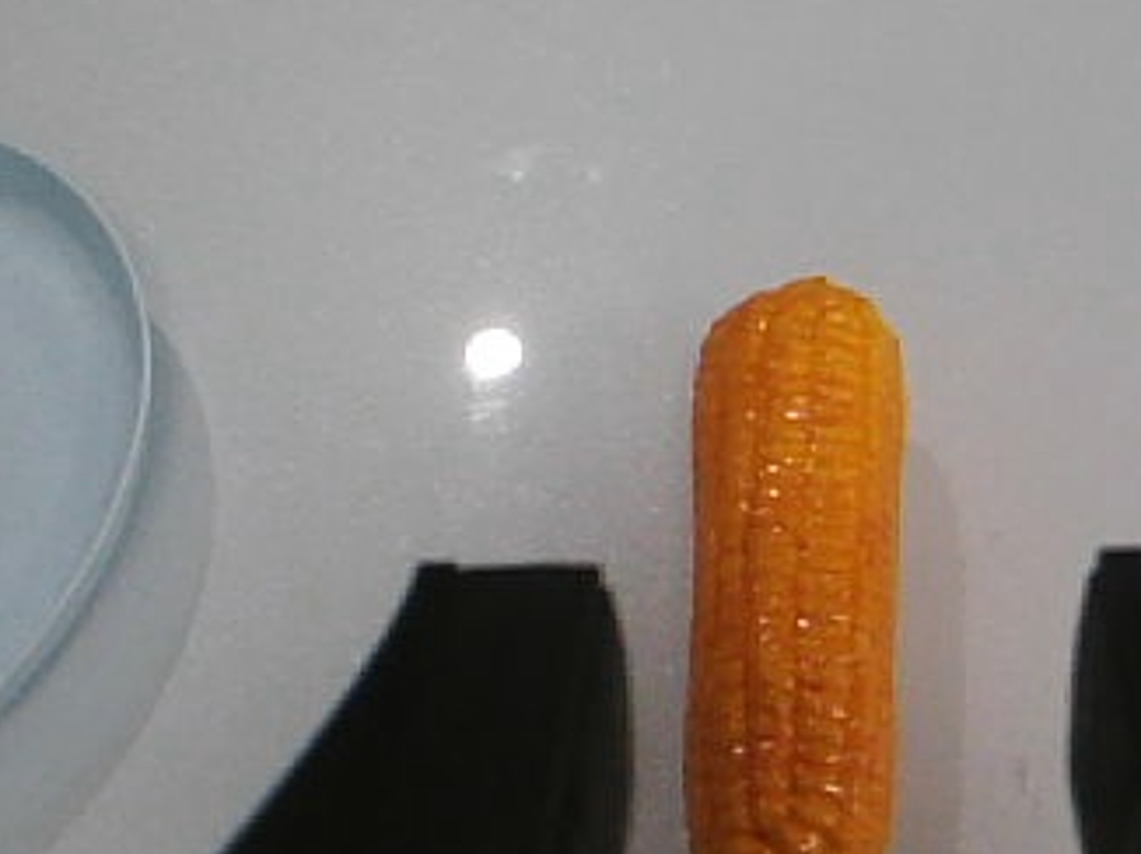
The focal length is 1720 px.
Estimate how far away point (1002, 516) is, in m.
0.375
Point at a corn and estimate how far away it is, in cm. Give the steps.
Location: (799, 386)
Edge pixels: (696, 636), (895, 641)
Span in pixels = √((895 − 696)² + (641 − 636)²) = 199 px
Physical span ≈ 3.8 cm
Distance = focal length × physical span / span in pixels = 1720 × 3.8 / 199 = 32.8 cm
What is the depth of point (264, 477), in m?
0.388
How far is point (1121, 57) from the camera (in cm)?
44.4
